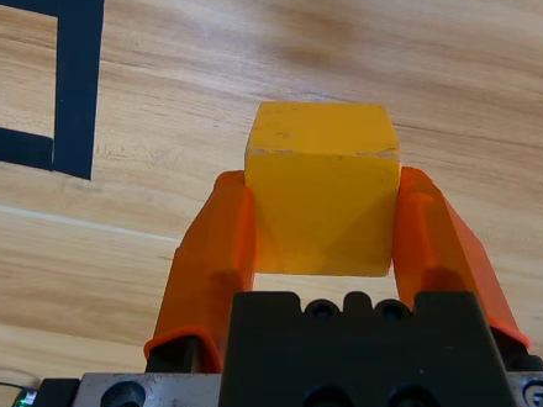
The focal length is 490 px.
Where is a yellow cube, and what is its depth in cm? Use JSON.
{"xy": [322, 167], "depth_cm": 12.6}
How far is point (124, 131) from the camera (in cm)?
24.4
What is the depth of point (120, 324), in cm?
30.4
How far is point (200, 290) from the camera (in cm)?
9.6
